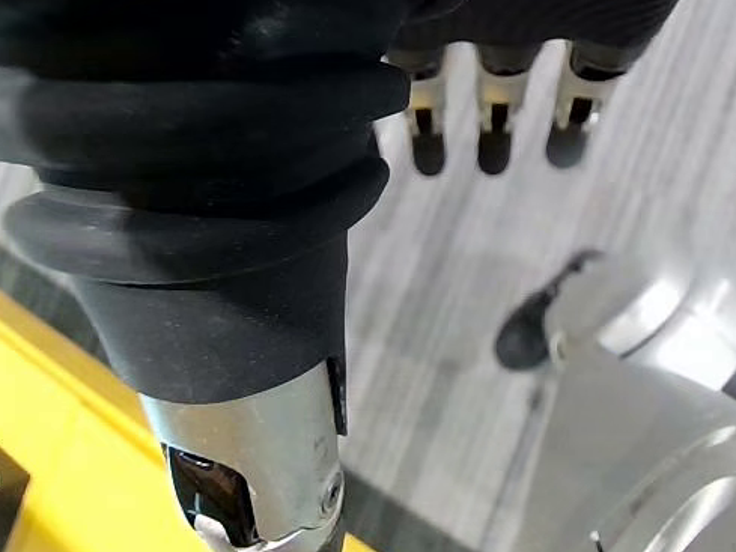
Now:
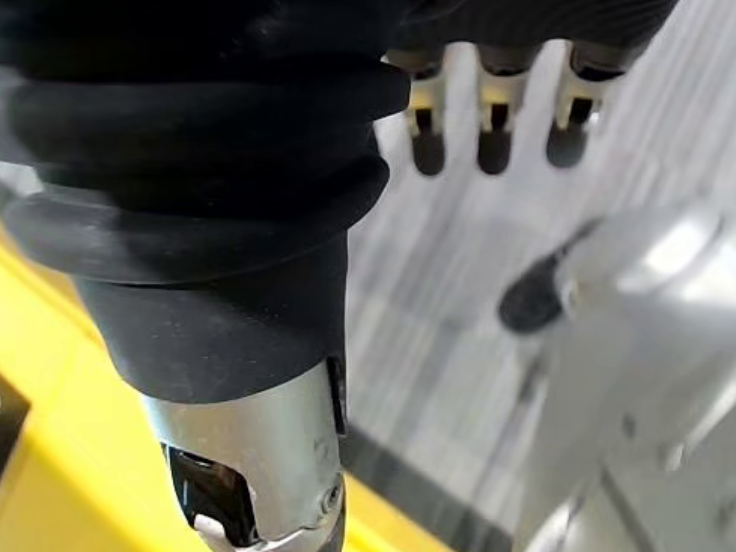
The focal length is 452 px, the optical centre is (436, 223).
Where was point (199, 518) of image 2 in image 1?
on the gripper
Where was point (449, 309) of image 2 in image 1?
[445, 350]
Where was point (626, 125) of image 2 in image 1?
[608, 157]
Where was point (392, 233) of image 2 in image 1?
[384, 277]
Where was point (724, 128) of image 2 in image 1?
[704, 155]
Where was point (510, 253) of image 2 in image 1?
[503, 290]
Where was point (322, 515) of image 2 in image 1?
on the gripper
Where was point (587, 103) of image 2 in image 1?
on the gripper
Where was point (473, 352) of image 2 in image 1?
[472, 393]
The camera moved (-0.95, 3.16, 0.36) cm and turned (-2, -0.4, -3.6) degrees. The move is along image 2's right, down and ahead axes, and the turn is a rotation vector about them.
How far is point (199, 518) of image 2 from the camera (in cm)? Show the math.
In image 1: it moves with the camera, so can't triangulate
Depth ≈ 8.2 cm
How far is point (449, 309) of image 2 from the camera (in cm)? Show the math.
In image 1: (445, 350)
Lens distortion: small
Without the rotation = (445, 350) rotated by (2, 0.4, 3.6) degrees = (441, 334)
Shift in y = 334 - 309 = 25 px
Pixels from centre = 334 - 223 = 111 px
Depth = (focal length · move down - pixels from centre · move ahead) / shift = (452 · 3.16 - 111 · 0.36) / 25 = (1428.32 - 39.96) / 25 = 1388.36 / 25 = 55.5 cm
